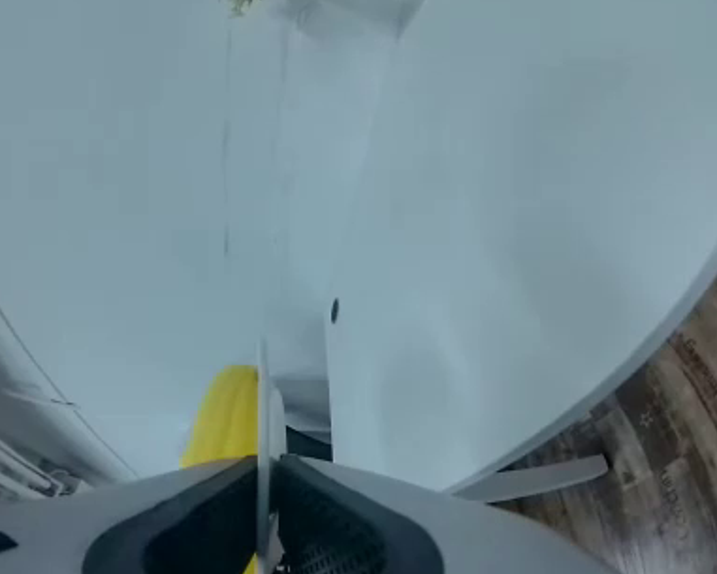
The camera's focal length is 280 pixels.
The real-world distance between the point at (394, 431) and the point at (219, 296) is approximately 70 cm.
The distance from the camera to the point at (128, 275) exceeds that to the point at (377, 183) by 14 cm.
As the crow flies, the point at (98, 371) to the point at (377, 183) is 147 cm.
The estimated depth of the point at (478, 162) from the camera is 28 cm.
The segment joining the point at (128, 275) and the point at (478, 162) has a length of 95 cm.
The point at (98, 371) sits 96 cm from the camera.
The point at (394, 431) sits 36 cm from the camera.
